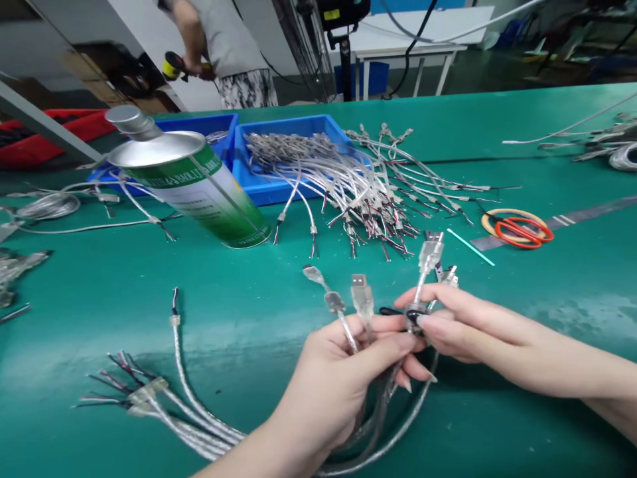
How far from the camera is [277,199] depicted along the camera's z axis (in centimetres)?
40.1

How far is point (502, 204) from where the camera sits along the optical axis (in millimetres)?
338

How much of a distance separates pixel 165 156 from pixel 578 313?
19.27 inches

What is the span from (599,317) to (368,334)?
11.59 inches

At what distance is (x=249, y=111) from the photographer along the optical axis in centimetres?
112.2

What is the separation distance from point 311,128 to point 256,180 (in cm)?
28.7

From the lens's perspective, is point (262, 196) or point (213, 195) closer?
point (213, 195)

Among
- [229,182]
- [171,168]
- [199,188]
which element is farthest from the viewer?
[229,182]

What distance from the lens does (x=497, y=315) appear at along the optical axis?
0.399 ft

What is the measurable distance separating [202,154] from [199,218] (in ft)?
0.315

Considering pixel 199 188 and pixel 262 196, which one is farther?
pixel 262 196

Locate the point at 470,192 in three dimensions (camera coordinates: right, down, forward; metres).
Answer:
(0.290, -0.117, 0.362)

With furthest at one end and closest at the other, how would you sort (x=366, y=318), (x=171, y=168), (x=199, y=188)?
(x=199, y=188)
(x=171, y=168)
(x=366, y=318)

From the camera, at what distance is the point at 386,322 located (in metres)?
0.161

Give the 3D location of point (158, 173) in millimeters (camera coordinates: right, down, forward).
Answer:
(-140, -77, 213)

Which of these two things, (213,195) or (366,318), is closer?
(366,318)

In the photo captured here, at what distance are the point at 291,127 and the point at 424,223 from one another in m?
0.516

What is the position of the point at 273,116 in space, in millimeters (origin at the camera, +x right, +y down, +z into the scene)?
(-200, -770, 1056)

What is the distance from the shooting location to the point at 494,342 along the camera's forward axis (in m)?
0.112

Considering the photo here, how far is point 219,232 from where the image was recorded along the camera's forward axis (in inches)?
12.24

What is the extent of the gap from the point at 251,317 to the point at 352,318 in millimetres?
154

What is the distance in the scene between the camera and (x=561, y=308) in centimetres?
21.1

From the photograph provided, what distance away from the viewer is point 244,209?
297mm
